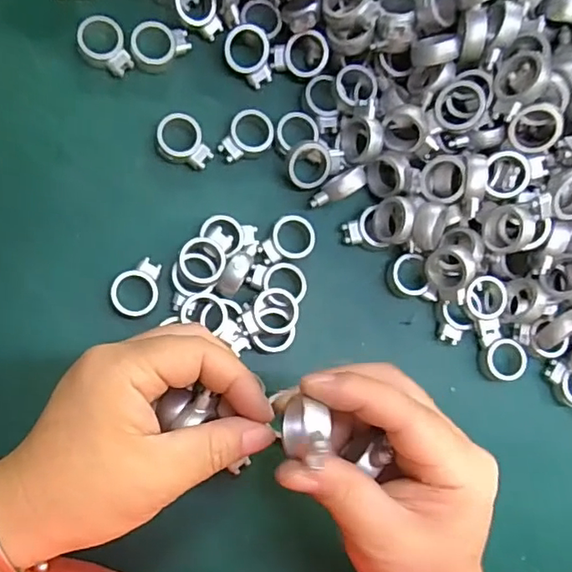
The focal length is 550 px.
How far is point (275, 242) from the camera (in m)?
0.32
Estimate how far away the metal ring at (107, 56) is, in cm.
31.3
